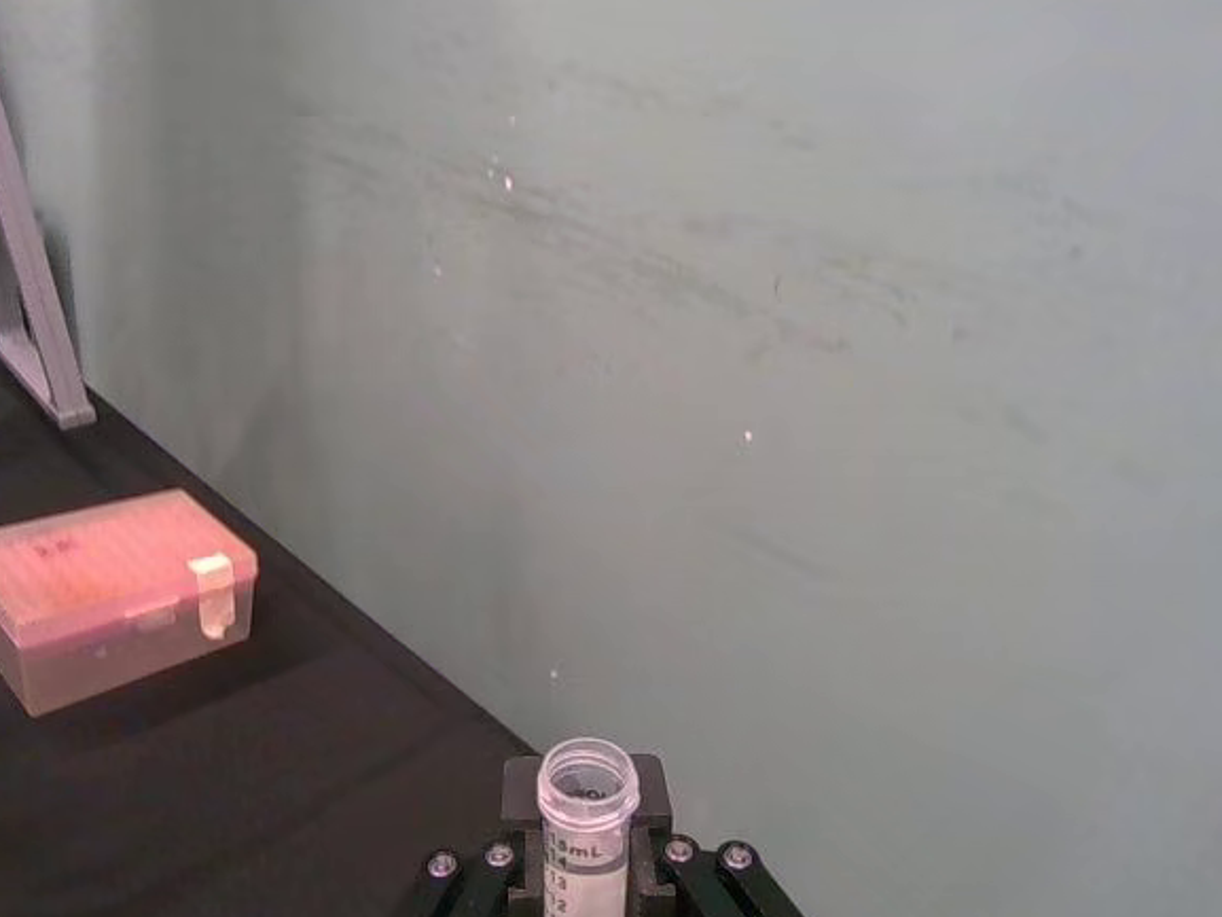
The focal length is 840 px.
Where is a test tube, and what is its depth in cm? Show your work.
Position in the image: (587, 780)
Edge pixels: (545, 844), (627, 844)
Span in pixels = 627 - 545 = 82 px
Real span ≈ 1.4 cm
Depth = focal length × real span / span in pixels = 840 × 1.4 / 82 = 14.3 cm
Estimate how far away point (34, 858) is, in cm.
33.8
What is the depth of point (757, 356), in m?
0.677
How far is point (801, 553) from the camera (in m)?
0.692
